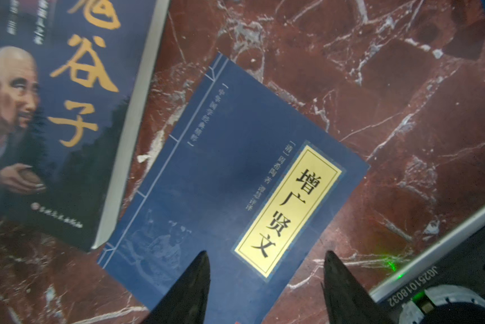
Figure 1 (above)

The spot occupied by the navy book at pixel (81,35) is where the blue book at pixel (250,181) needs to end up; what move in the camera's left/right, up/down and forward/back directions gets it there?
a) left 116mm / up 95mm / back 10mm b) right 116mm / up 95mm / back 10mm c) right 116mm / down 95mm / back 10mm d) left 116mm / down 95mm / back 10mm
a

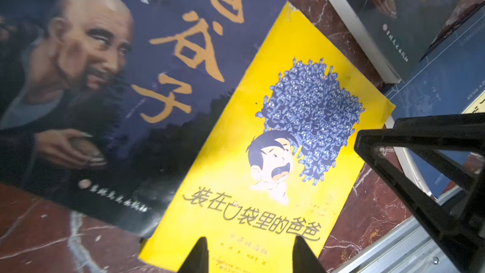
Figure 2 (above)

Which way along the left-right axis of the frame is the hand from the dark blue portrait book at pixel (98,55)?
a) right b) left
a

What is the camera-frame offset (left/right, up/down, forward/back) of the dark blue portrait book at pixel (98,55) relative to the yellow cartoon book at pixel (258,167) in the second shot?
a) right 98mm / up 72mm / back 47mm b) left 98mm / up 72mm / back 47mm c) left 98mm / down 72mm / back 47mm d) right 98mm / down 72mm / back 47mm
b

